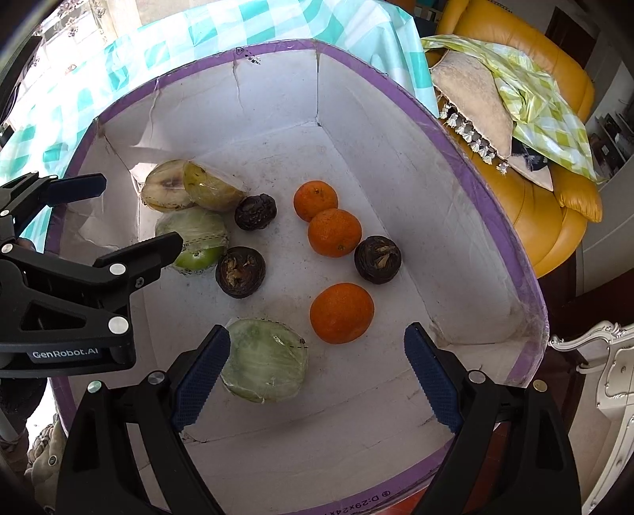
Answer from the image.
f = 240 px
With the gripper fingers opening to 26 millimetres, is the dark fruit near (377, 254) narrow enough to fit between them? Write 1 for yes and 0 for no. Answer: 0
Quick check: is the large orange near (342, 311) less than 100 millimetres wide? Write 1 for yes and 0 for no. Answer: 1
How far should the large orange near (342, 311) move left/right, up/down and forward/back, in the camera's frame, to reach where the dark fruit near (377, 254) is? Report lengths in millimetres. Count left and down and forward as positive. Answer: (-30, -37, 28)
